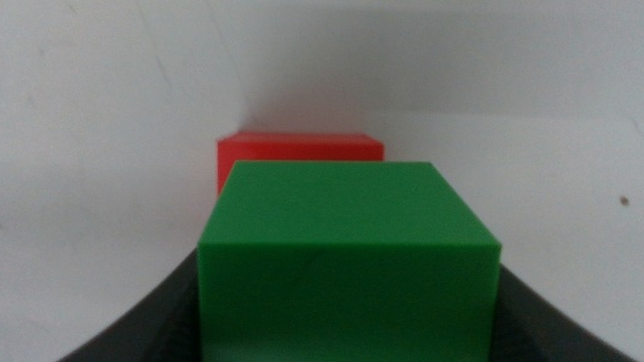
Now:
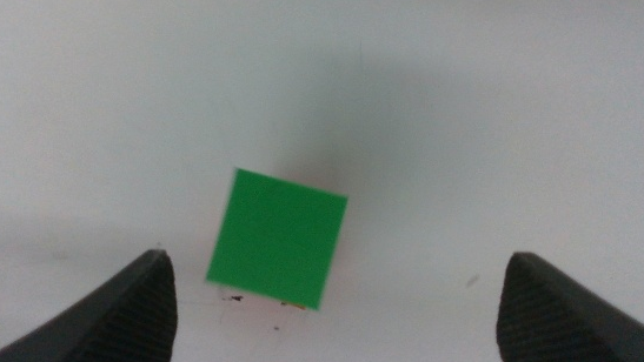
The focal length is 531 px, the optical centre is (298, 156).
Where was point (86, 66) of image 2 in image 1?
out of view
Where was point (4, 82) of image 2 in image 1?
out of view
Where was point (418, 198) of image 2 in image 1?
[537, 85]
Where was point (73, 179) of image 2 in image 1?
[0, 91]
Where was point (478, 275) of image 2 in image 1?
[624, 196]
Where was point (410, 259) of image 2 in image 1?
[522, 179]
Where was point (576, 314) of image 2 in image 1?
on the gripper
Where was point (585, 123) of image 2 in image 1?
out of view
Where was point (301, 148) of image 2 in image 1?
[351, 18]
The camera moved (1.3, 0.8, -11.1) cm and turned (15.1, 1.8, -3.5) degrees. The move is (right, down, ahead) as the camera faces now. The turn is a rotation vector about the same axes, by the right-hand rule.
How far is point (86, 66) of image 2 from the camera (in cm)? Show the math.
Same point in image 1: out of view, so can't triangulate
Estimated depth ≈ 31.5 cm
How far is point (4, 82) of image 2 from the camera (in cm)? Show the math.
Same point in image 1: out of view, so can't triangulate
Estimated depth ≈ 31.0 cm
